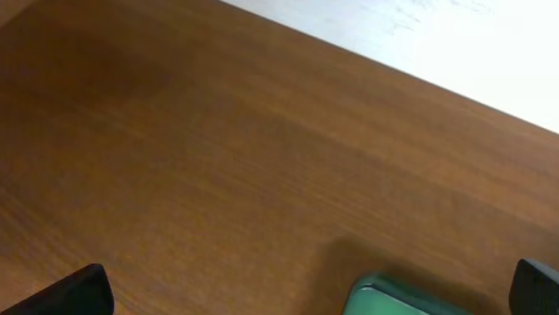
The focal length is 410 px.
- Estimate the camera's range to the surface at (423,267). Answer in a sentence.
- Its depth is about 42.6 centimetres.
- Tell which is farther away: the surface at (364,226) or the surface at (281,64). Answer in a sentence.
- The surface at (281,64) is further away.
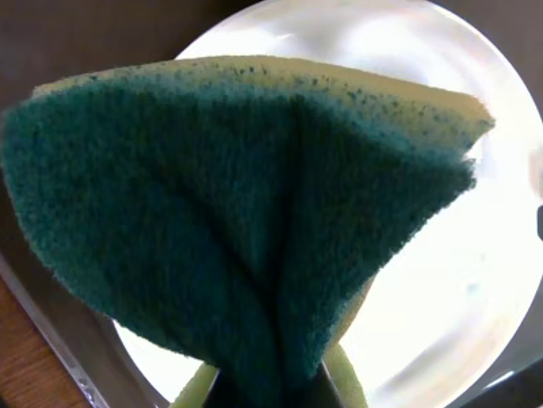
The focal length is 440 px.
- Estimate the camera's range to the surface at (164,161). Answer in a sentence.
- Its depth is about 7.0 centimetres.
- Tell which is farther away: the surface at (467,8) or the surface at (294,290). Answer in a sentence.
- The surface at (467,8) is further away.
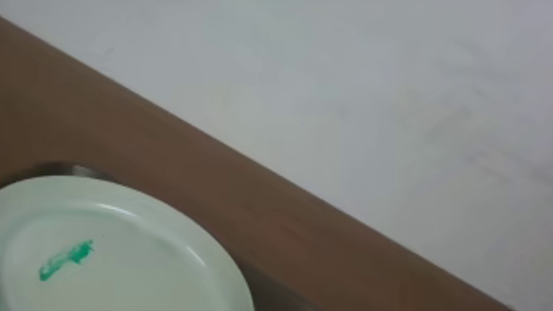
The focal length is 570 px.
- Estimate the camera's range to the surface at (16,278). Answer in a sentence.
- Its depth is about 32.3 centimetres.
